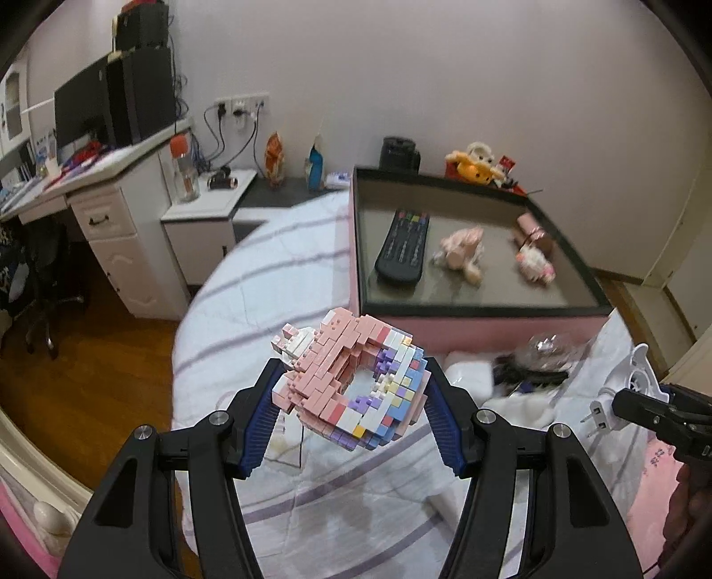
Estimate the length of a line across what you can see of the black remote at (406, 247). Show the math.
True size ≈ 4.3 cm
Opposite edges: (383, 244), (424, 251)
Size in pixels = √((424 − 383)² + (251 − 244)²) = 42 px
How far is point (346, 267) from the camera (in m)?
0.277
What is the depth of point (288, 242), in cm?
29.6
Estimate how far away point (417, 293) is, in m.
0.255
